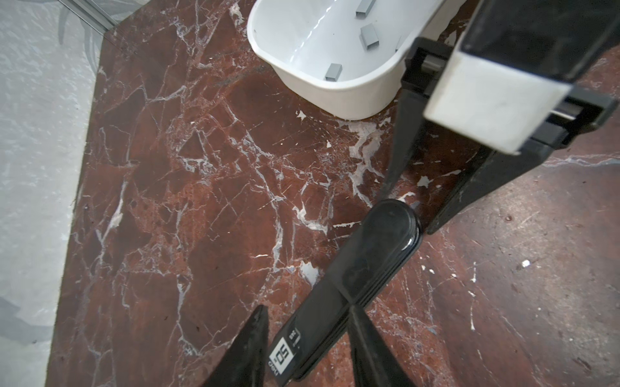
(1) Write the position of the staples relative to the camera as x, y, z, in centimetres, using the axes x right, y down, z forward.
Solution: (6.5, -15.9, 23.5)
